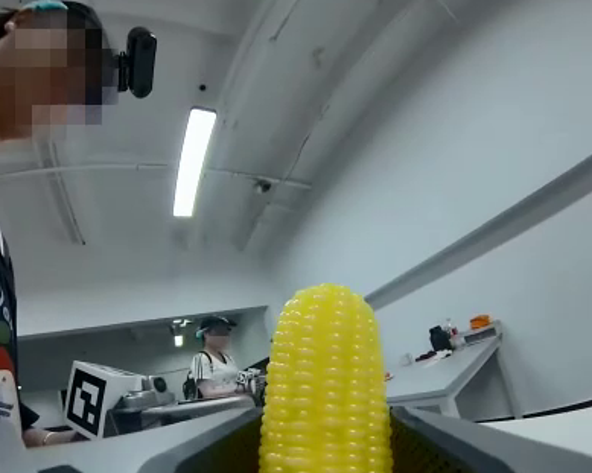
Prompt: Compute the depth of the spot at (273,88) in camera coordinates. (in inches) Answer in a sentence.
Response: The spot at (273,88) lies at roughly 84.4 inches from the camera.

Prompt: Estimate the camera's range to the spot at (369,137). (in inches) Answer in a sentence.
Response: In camera coordinates, the spot at (369,137) has a depth of 88.7 inches.

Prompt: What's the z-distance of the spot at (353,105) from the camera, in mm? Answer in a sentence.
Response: The camera is separated from the spot at (353,105) by 2238 millimetres.

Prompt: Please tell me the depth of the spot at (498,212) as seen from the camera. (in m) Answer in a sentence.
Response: In this image, the depth of the spot at (498,212) is roughly 1.235 metres.

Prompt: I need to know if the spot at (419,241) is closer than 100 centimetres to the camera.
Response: No.

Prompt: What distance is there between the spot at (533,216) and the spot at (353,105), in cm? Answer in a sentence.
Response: distance from the spot at (533,216) to the spot at (353,105) is roughly 188.3 centimetres

